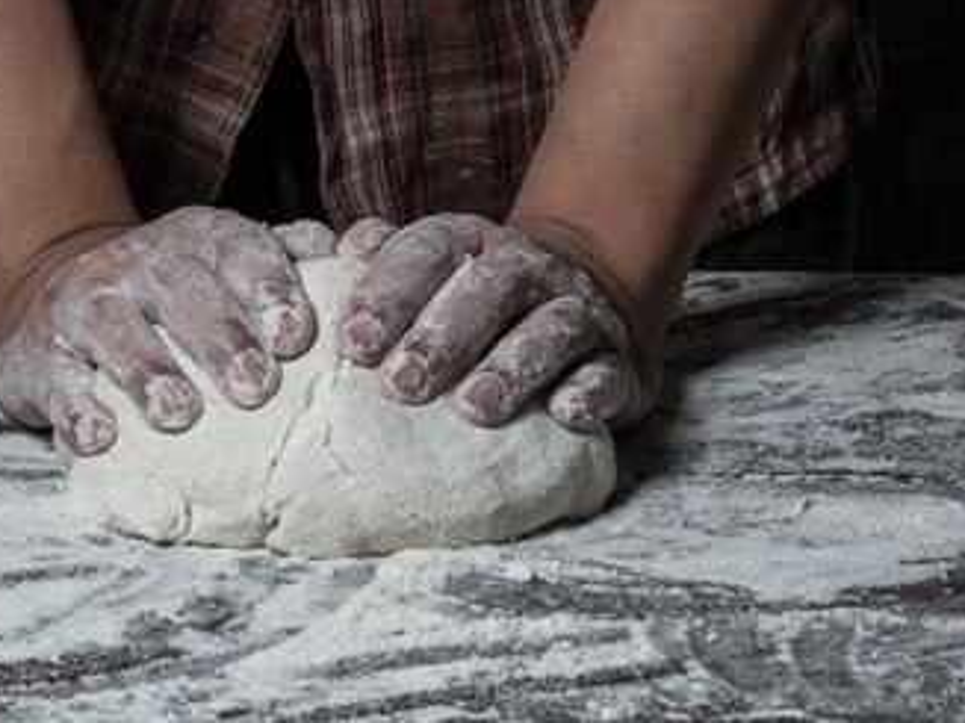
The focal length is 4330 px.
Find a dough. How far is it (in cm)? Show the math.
Pixel: (334, 461)
Endpoints: (75, 461), (612, 467)
Size in the image = √((612 − 75)² + (467 − 461)²) = 537 px
Real size ≈ 16.0 cm
Distance from the camera = focal length × real size ÷ size in the image = 4330 × 16.0 ÷ 537 = 129.0 cm
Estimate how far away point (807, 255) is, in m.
1.62
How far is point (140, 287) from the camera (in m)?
1.33
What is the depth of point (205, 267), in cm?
132.8
